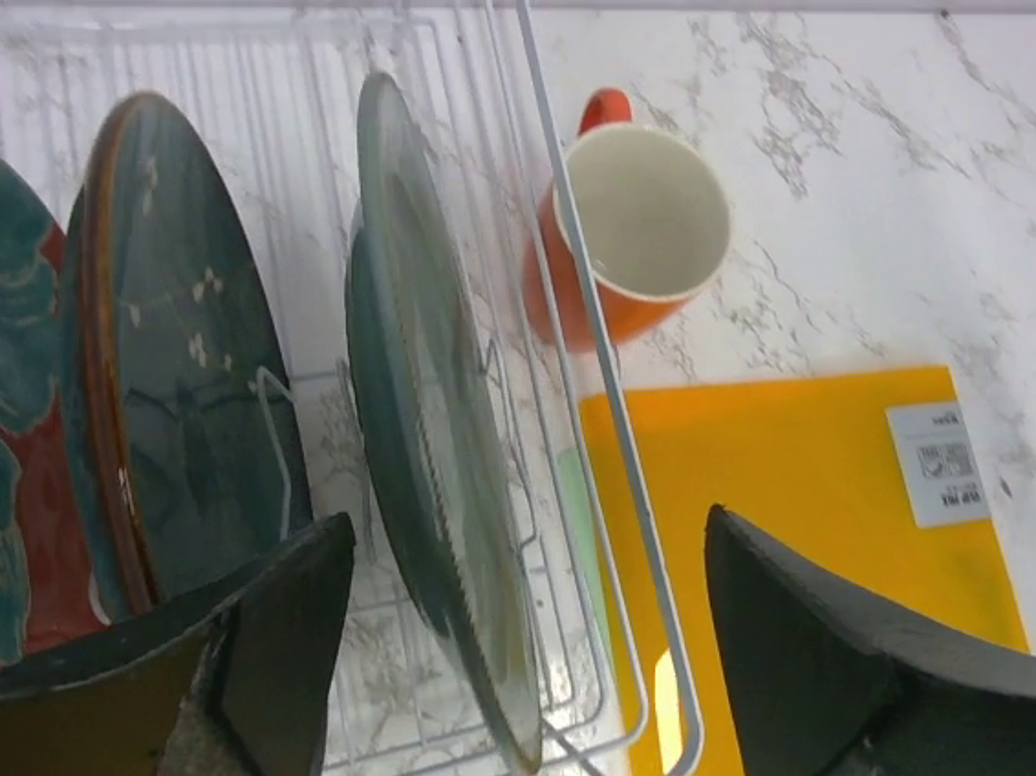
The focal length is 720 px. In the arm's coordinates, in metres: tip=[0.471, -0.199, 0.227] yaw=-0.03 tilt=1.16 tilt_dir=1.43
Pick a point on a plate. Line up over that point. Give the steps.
Plate: at (13, 549)
Spot straight below the gripper: (424, 592)
Error right in the image ≈ -0.135 m
Error up in the image ≈ 0.004 m
Image right, in the arm's axes = (cos(yaw), sin(yaw)) = (cos(-0.03), sin(-0.03)) = (1.000, -0.030)
Image up, in the arm's axes = (-sin(yaw), cos(yaw)) = (0.030, 1.000)
Move = error right × image right + error up × image up = -0.135 × (1.000, -0.030) + 0.004 × (0.030, 1.000) = (-0.135, 0.008) m
Goal = tip + move = (0.471, -0.199) + (-0.135, 0.008) = (0.336, -0.191) m
Distance to move = √((-0.135)² + 0.008²) = 0.135 m
Lined up to begin with (within 0.02 m)? 0.135 ≥ 0.02, so no
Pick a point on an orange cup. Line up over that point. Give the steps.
Orange cup: at (652, 202)
Spot straight below the gripper: (424, 592)
Error right in the image ≈ 0.091 m
Error up in the image ≈ 0.173 m
Image right, in the arm's axes = (cos(yaw), sin(yaw)) = (cos(-0.03), sin(-0.03)) = (1.000, -0.030)
Image up, in the arm's axes = (-sin(yaw), cos(yaw)) = (0.030, 1.000)
Move = error right × image right + error up × image up = 0.091 × (1.000, -0.030) + 0.173 × (0.030, 1.000) = (0.096, 0.170) m
Goal = tip + move = (0.471, -0.199) + (0.096, 0.170) = (0.567, -0.029) m
Distance to move = √(0.096² + 0.170²) = 0.195 m
Lined up to begin with (within 0.02 m)? 0.195 ≥ 0.02, so no
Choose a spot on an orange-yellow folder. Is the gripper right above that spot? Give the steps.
Orange-yellow folder: at (798, 456)
Spot straight below the gripper: (424, 592)
Error right in the image ≈ 0.205 m
Error up in the image ≈ 0.076 m
Image right, in the arm's axes = (cos(yaw), sin(yaw)) = (cos(-0.03), sin(-0.03)) = (1.000, -0.030)
Image up, in the arm's axes = (-sin(yaw), cos(yaw)) = (0.030, 1.000)
Move = error right × image right + error up × image up = 0.205 × (1.000, -0.030) + 0.076 × (0.030, 1.000) = (0.207, 0.070) m
Goal = tip + move = (0.471, -0.199) + (0.207, 0.070) = (0.678, -0.129) m
Distance to move = √(0.207² + 0.070²) = 0.219 m
Lined up (within 0.02 m)? 0.219 ≥ 0.02, so no
